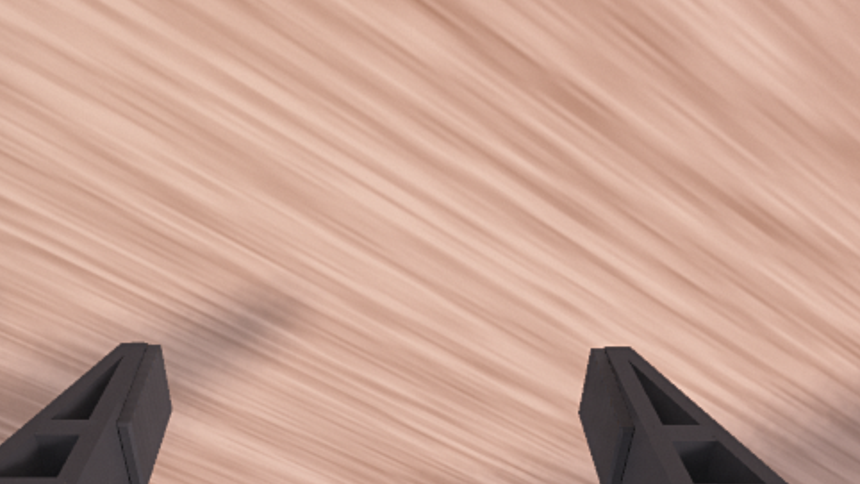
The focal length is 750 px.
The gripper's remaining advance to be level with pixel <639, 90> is 2 in.
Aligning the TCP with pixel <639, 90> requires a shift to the right.
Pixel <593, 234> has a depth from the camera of 7 in.
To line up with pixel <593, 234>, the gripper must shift right.
